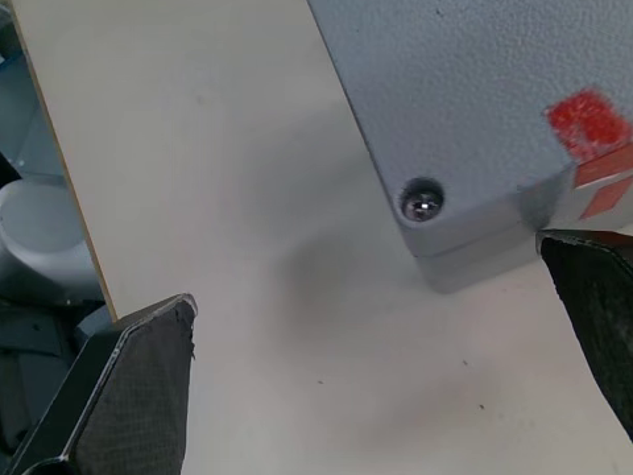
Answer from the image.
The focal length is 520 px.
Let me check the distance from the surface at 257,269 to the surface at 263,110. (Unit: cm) 5.5
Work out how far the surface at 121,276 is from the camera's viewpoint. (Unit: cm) 16.5
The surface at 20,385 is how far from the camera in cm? 27.4
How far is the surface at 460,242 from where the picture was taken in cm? 9.5
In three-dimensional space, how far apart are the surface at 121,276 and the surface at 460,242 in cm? 11.4
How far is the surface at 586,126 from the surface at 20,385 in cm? 29.6
